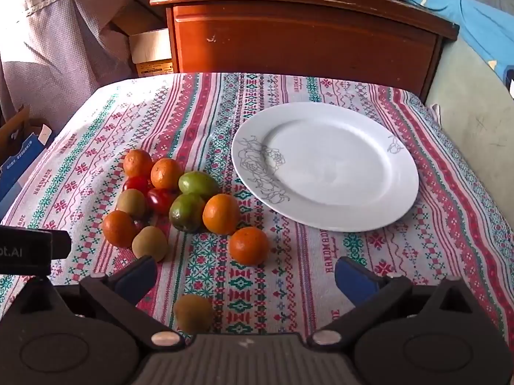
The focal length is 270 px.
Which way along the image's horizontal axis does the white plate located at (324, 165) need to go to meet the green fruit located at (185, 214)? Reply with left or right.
left

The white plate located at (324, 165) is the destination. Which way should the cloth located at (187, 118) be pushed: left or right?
right

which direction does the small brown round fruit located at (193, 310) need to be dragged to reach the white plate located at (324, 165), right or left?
right

